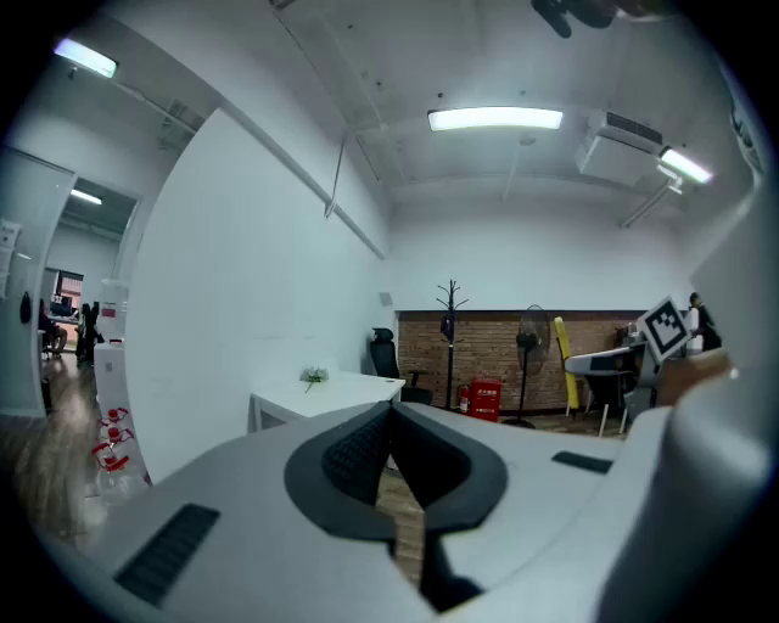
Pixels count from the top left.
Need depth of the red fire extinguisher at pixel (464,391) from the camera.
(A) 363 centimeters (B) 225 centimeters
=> (B)
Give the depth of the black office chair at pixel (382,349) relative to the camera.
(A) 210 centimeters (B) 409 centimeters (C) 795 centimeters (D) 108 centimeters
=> (A)
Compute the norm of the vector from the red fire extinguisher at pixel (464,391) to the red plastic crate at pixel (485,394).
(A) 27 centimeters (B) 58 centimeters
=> (A)
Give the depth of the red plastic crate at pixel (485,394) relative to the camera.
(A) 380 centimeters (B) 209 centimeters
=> (B)
